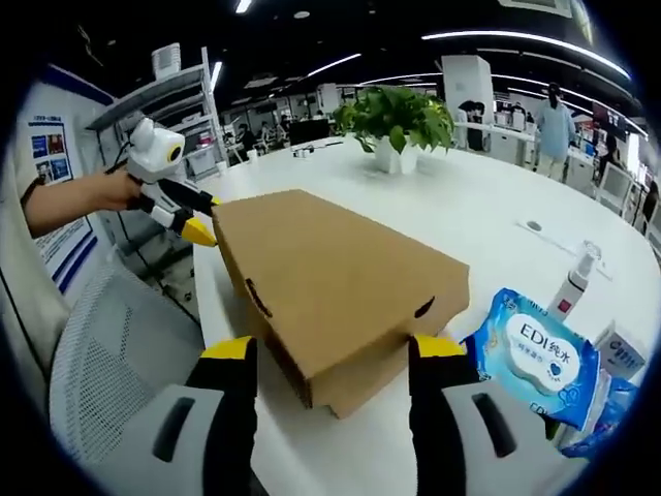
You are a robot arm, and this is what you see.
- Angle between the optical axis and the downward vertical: 55°
